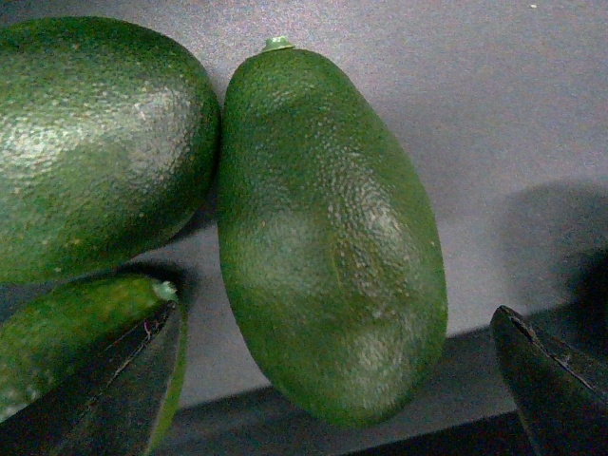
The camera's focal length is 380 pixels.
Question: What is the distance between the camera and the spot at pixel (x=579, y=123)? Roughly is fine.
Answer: That's 12cm.

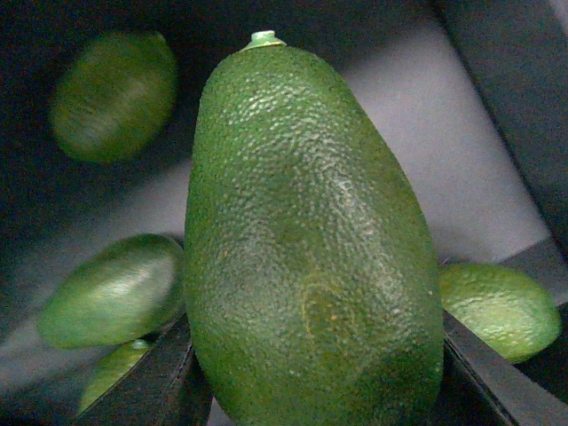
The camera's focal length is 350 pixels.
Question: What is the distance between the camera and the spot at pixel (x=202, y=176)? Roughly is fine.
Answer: That's 7cm.

